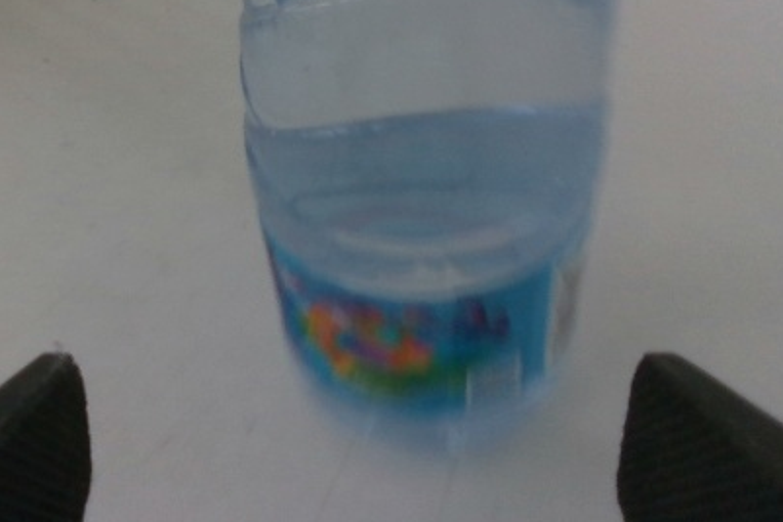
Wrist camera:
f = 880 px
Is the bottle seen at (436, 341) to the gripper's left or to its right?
That's right.

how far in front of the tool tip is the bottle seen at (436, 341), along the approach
6.8 cm.

